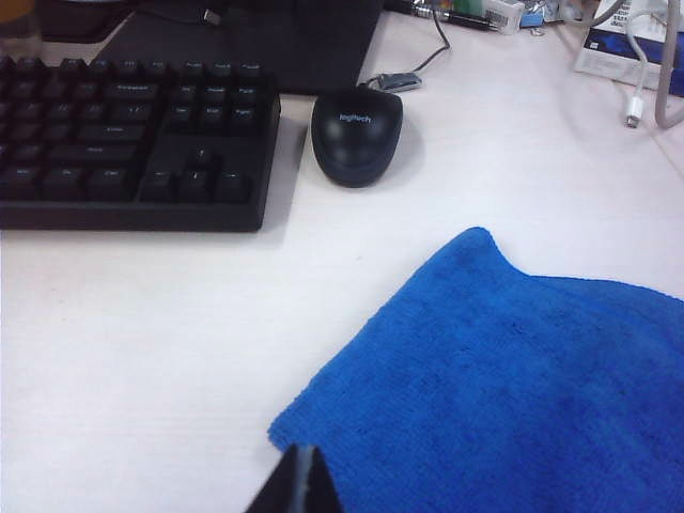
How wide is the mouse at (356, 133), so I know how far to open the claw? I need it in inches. 2.3 in
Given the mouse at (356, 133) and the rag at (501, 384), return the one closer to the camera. the rag
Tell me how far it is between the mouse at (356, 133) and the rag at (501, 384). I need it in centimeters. 18.1 cm
